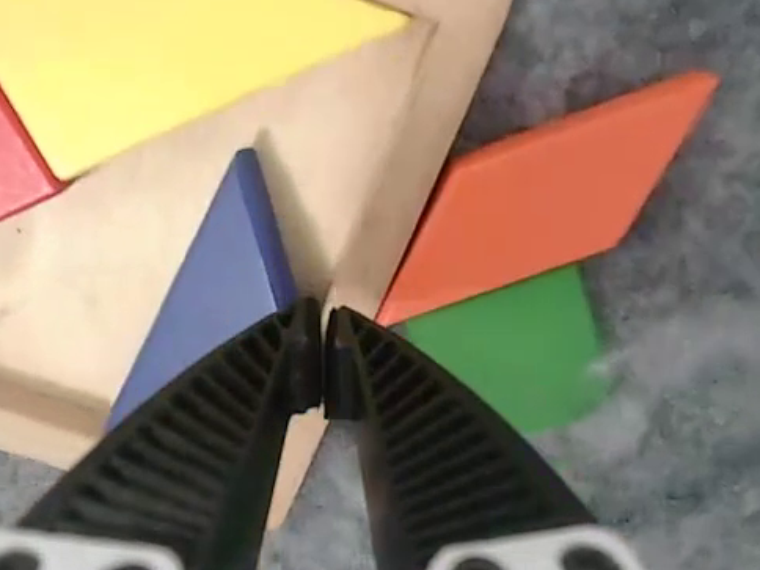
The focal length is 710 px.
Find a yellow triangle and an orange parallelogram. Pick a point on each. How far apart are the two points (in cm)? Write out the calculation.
Yellow triangle: at (118, 24), depth ≈ 11.9 cm
Orange parallelogram: at (547, 197), depth ≈ 12.9 cm
Offset across the image ≈ 8.0 cm
Depth offset = 12.9 - 11.9 = 1.0 cm
Distance = sqrt(offset across the image^2 + depth offset^2) = sqrt(8.0^2 + 1.0^2) = 8.1 cm
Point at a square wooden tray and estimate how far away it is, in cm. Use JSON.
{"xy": [0, 341], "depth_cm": 14.8}
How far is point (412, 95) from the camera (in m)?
0.126
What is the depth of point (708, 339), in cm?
14.9
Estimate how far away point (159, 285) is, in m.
0.143
